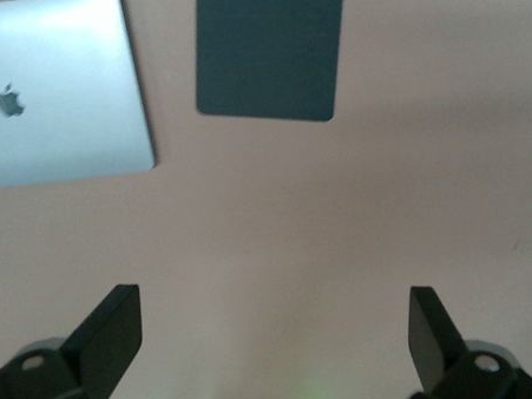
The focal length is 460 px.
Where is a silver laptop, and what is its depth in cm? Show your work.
Pixel: (31, 91)
Endpoints: (18, 0), (38, 182)
Size in pixels = √((38 - 18)² + (182 - 0)²) = 183 px
Actual size ≈ 21.4 cm
Distance from the camera = focal length · actual size / size in pixels = 460 · 21.4 / 183 = 53.8 cm
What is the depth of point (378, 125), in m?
0.555
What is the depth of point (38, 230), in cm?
58.4
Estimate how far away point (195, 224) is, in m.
0.587
